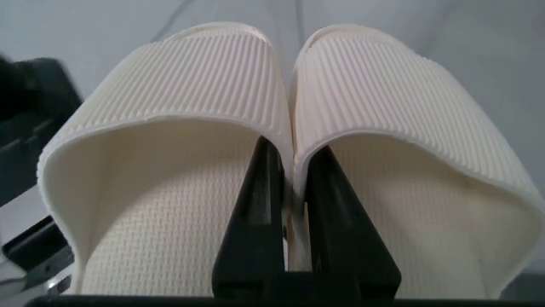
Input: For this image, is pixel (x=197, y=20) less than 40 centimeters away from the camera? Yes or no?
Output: No
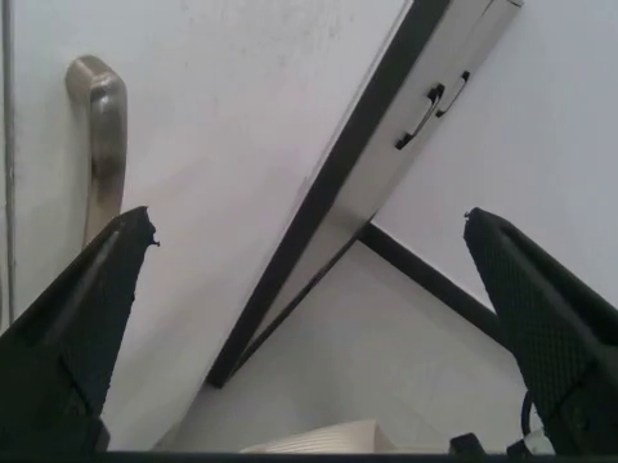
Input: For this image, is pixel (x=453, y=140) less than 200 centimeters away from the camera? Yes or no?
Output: Yes
